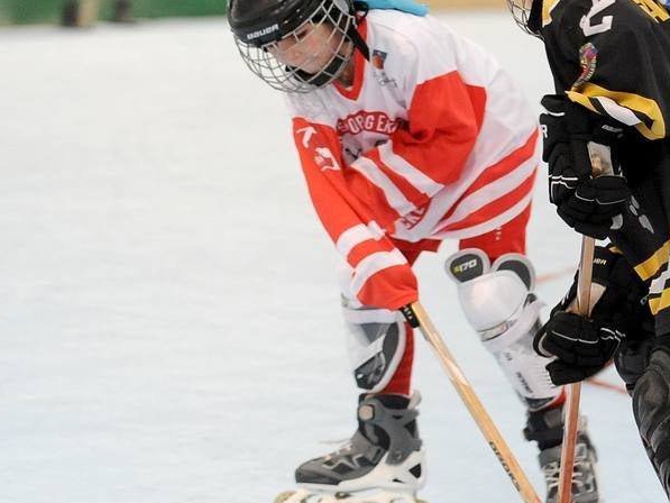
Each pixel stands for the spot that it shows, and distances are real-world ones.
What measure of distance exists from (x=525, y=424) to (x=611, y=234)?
5.72ft

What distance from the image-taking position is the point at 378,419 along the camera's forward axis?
8.02 m

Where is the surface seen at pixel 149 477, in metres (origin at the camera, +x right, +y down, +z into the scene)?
(-0.37, 0.45, 8.33)

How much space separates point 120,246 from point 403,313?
524 centimetres

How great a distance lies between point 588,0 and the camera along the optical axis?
19.9 ft

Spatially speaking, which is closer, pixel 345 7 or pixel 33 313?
pixel 345 7

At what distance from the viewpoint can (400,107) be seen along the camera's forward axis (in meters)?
7.62

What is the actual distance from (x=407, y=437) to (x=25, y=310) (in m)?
3.14

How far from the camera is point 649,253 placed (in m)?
6.42

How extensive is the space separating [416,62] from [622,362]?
0.92m

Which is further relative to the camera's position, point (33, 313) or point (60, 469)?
point (33, 313)

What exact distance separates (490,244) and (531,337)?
27 centimetres

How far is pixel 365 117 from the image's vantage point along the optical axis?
25.0 ft

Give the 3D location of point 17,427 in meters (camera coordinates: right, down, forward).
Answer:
(-0.68, 0.38, 8.98)

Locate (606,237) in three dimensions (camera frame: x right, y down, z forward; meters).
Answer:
(0.42, -0.02, 6.37)

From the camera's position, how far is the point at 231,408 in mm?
9358

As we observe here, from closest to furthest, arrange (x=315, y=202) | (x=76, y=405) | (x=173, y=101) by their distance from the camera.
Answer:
(x=315, y=202) → (x=76, y=405) → (x=173, y=101)

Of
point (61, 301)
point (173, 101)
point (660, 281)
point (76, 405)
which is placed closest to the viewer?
point (660, 281)

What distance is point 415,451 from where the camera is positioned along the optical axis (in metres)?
8.02

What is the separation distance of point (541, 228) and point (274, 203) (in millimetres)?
1068

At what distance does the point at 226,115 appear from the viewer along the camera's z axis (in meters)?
17.8

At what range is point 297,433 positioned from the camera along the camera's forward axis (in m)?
9.02

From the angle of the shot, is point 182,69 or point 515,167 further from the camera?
point 182,69
